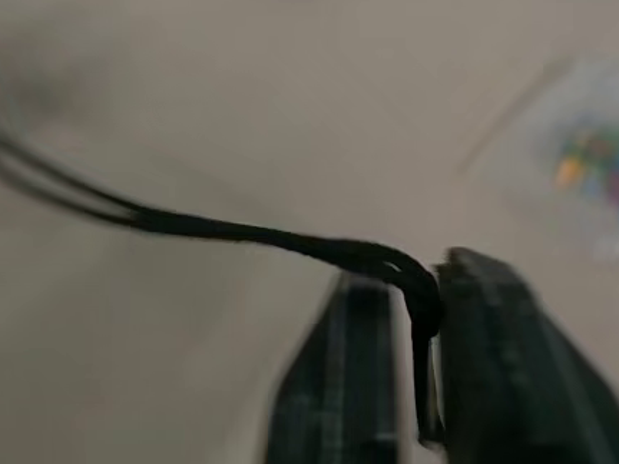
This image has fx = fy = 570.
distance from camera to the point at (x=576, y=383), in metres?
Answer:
Roughly 0.066 m.
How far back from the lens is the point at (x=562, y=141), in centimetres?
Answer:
The point at (x=562, y=141) sits about 29.1 cm away.
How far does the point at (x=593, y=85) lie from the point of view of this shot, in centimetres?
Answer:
I'd say 33.3 cm.
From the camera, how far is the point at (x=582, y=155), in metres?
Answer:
Roughly 0.285 m.
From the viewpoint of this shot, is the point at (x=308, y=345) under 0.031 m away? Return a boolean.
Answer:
False
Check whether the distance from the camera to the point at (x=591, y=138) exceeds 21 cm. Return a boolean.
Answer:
True
